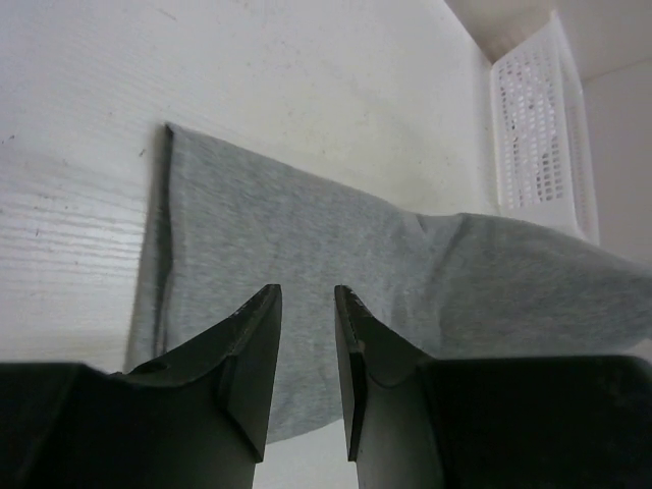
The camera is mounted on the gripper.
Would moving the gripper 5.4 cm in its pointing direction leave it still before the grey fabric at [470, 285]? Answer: yes
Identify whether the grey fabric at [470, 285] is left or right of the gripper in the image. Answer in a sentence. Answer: The grey fabric at [470, 285] lies to the gripper's right.
